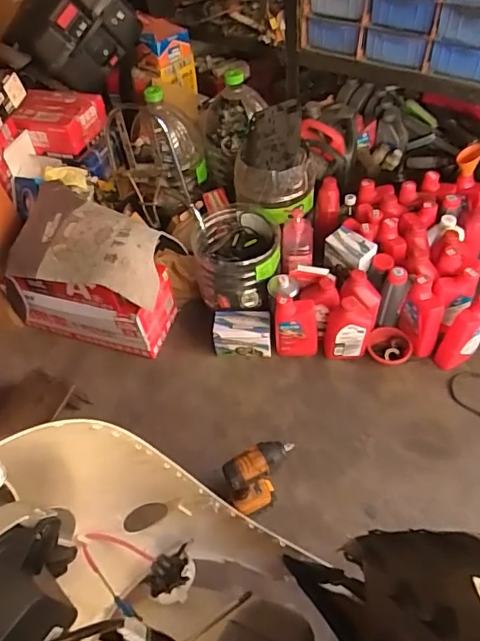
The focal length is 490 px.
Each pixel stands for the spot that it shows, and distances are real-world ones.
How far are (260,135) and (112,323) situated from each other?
0.720 m

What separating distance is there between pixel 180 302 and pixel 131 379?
0.307 m

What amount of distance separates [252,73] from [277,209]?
1.007m

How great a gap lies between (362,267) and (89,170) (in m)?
0.977

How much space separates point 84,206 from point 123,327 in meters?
0.413

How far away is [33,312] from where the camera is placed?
59.20 inches

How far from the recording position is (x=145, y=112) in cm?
150.3

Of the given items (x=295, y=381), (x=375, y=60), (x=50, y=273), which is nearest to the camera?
(x=50, y=273)

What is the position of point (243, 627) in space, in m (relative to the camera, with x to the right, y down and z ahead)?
(0.002, 0.330, 0.550)

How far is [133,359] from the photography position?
5.071ft

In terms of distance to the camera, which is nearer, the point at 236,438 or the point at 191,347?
the point at 236,438

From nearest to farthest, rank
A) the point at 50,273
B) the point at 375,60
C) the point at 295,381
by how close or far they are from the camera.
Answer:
the point at 50,273, the point at 295,381, the point at 375,60

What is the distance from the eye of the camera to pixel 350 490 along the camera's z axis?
4.092 ft

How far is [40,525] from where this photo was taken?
399 millimetres

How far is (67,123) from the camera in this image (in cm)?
156.8

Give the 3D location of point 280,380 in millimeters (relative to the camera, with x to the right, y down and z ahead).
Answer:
(113, 172, 1444)

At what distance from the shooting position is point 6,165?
153.2 centimetres

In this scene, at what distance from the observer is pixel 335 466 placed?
1.269 metres

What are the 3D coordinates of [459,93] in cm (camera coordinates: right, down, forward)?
(71.5, -74.3, 161.9)

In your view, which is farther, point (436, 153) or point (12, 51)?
point (436, 153)

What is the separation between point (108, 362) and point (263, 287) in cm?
54.6

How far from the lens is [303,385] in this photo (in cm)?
142.2
